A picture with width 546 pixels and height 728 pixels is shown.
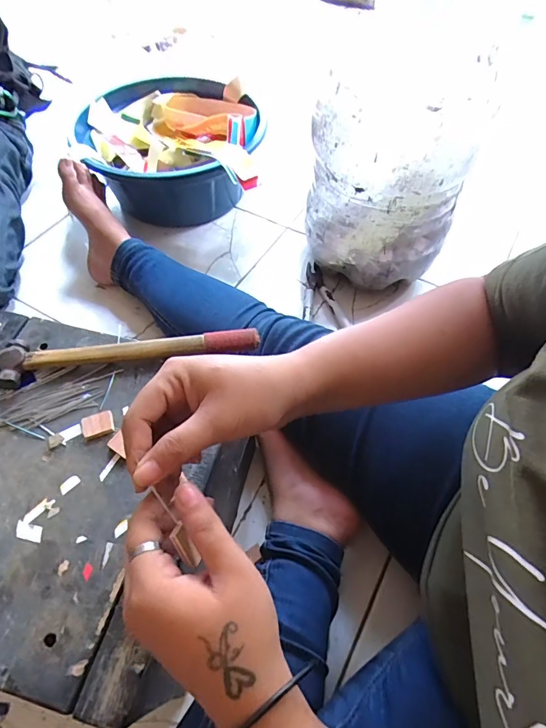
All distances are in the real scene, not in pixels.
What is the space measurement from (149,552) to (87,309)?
0.584m

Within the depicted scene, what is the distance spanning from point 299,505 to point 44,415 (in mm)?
282

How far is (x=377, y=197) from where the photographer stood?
22.21 inches

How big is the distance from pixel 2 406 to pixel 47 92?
849 mm

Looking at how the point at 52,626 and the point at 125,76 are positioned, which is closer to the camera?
the point at 52,626

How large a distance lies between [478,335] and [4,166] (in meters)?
0.871

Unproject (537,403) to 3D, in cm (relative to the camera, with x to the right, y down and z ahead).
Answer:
(13.5, 2.0, 20.9)

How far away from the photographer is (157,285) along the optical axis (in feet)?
2.092

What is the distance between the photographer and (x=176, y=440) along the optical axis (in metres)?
0.230

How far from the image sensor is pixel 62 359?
0.393m

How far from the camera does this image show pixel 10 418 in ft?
1.225

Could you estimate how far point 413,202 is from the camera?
1.862 feet

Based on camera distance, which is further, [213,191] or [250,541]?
[213,191]

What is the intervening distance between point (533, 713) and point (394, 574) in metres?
0.338

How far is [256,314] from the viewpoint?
0.561m

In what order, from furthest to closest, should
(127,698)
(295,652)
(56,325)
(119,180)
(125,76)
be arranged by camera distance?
(125,76) > (119,180) > (56,325) > (295,652) > (127,698)

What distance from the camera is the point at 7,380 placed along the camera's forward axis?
0.377 m

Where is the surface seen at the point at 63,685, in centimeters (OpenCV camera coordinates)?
(-13.4, 20.6, 26.7)

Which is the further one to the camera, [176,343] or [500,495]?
[176,343]

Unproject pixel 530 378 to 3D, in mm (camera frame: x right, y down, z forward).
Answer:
(135, 7, 215)

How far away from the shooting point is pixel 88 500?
1.100ft

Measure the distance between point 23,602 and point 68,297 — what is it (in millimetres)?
548

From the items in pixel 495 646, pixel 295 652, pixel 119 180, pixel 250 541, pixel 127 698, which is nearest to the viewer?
pixel 495 646
